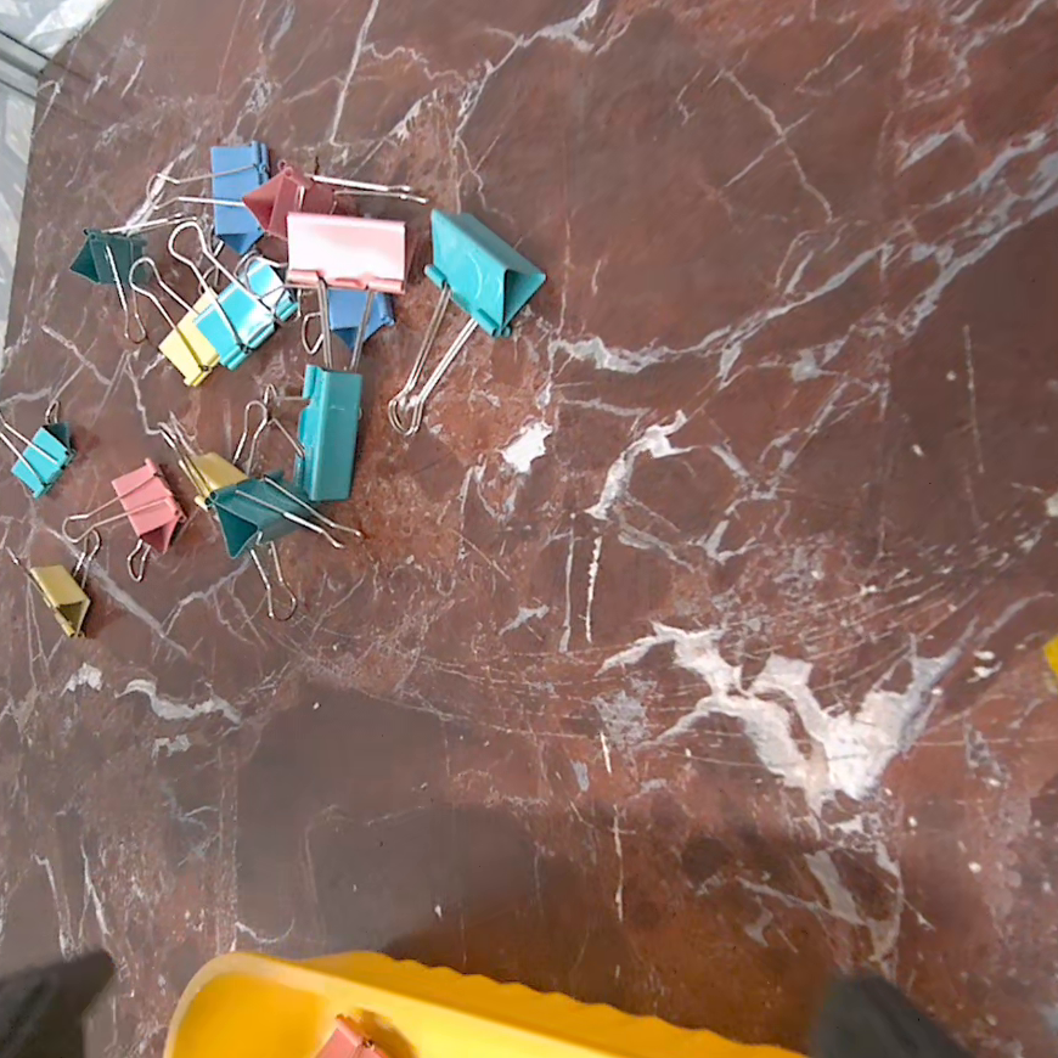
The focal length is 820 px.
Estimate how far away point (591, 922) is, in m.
0.254
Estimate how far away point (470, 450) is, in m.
0.314
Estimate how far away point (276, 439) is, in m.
0.401
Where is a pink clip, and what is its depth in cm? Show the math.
Position in the image: (344, 248)
Edge pixels: (290, 247), (405, 257)
Apparent size = sqrt((405 - 290)**2 + (257 - 247)**2) = 115 px
True size ~ 4.9 cm
Depth = focal length * true size / apparent size = 820 * 4.9 / 115 = 34.9 cm
